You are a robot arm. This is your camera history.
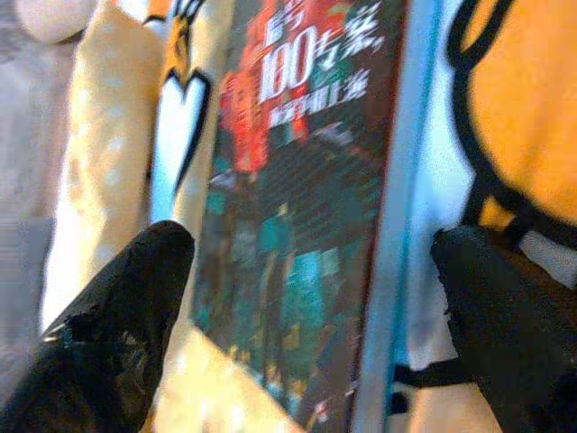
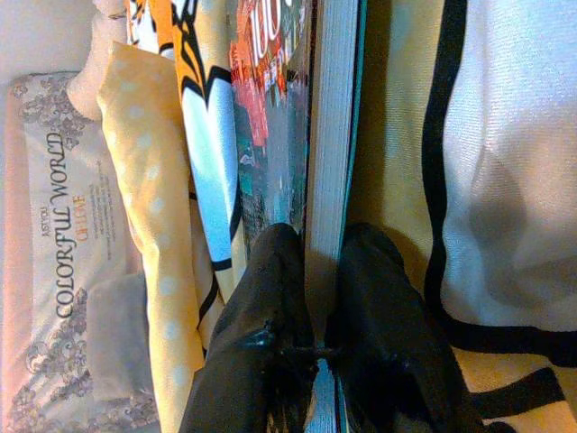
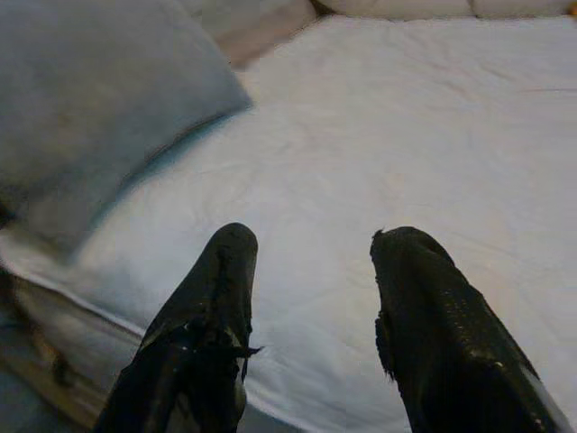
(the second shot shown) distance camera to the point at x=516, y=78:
7 cm.
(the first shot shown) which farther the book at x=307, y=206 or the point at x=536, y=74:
The book at x=307, y=206.
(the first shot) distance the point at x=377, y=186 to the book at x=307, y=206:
3 cm.
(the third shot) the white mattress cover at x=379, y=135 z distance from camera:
54 cm.
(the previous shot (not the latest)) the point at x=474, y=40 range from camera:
7 cm.
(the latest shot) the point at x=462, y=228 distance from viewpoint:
38 cm.
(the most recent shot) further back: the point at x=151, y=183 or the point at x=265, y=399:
The point at x=151, y=183.
